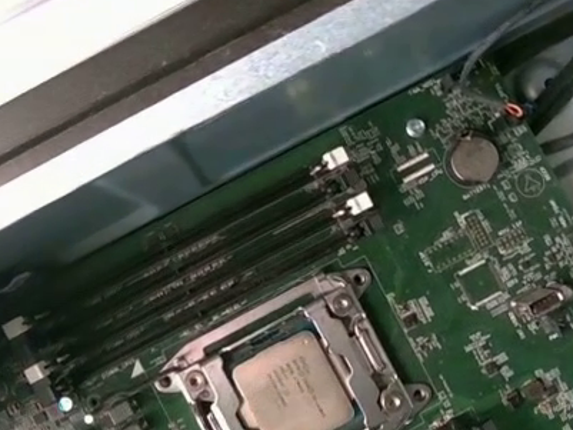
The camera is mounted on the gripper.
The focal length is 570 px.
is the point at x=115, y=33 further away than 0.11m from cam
yep
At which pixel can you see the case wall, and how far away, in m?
x=220, y=85, 0.096m
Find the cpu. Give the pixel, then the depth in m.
x=290, y=385, 0.232m
